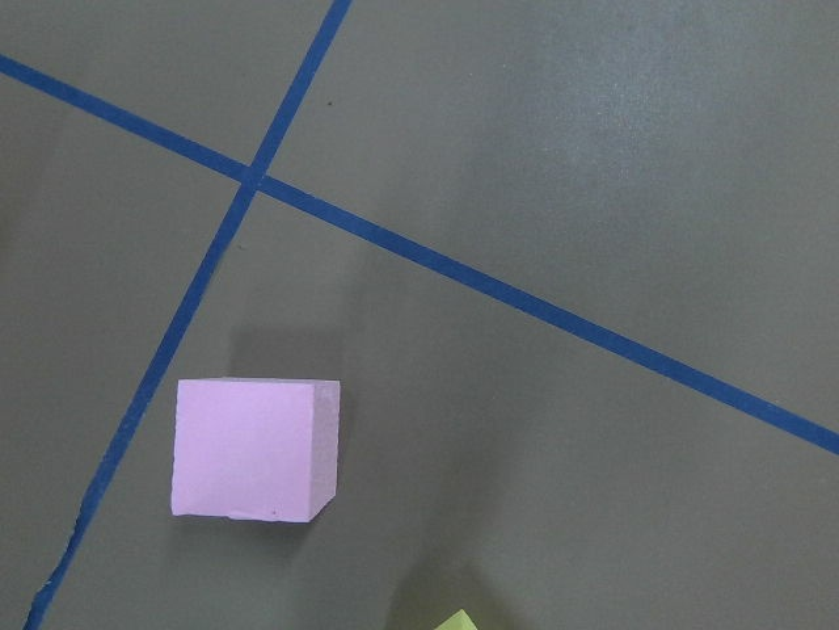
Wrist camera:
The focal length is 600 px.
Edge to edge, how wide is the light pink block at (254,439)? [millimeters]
About 78 millimeters.
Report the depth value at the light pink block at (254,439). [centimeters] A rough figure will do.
Close to 27 centimeters.
